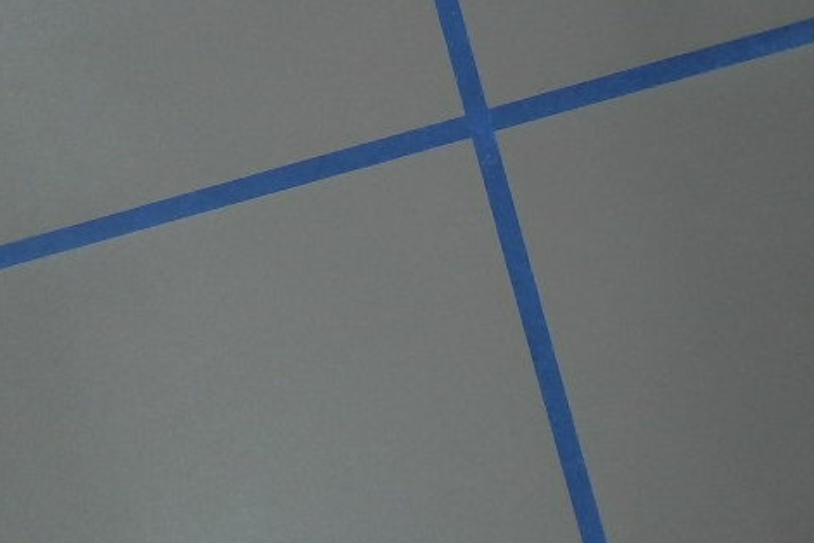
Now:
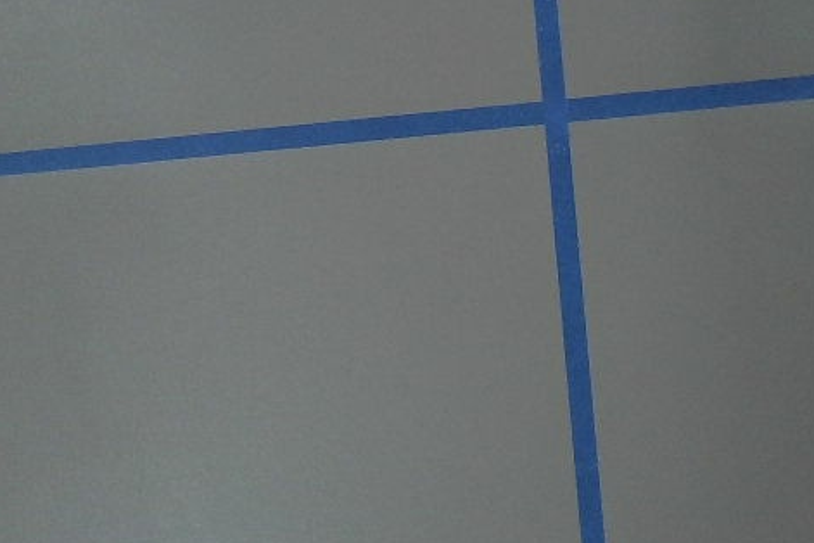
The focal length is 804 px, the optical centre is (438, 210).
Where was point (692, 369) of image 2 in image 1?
[659, 352]
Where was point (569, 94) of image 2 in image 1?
[490, 103]
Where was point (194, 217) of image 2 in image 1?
[146, 289]
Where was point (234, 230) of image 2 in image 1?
[187, 296]
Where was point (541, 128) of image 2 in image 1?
[469, 142]
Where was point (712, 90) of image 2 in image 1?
[630, 74]
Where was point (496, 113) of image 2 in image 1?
[422, 134]
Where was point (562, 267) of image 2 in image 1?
[514, 274]
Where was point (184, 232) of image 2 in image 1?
[138, 306]
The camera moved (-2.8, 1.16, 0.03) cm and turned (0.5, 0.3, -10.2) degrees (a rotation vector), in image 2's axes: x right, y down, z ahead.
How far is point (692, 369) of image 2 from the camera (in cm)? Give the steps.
In image 1: (659, 352)
Lens distortion: small
Corrected for the turn = (659, 352) rotated by (-0.5, -0.3, 10.2) degrees = (626, 396)
Shift in x = 626 - 692 = -66 px
Pixels from centre = 626 - 438 = 188 px
Depth = (focal length × move right - pixels from centre × move ahead) / shift = (804 × (-2.8) - 188 × 0.03) / (-66) = (-2251.2 - 5.64) / (-66) = -2256.84 / (-66) = 34.2 cm
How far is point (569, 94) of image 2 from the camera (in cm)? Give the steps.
In image 1: (490, 103)
Lens distortion: small
Corrected for the turn = (490, 103) rotated by (-0.5, -0.3, 10.2) degrees = (503, 121)
Shift in x = 503 - 569 = -66 px
Pixels from centre = 503 - 438 = 65 px
Depth = (focal length × move right - pixels from centre × move ahead) / shift = (804 × (-2.8) - 65 × 0.03) / (-66) = (-2251.2 - 1.95) / (-66) = -2253.15 / (-66) = 34.1 cm
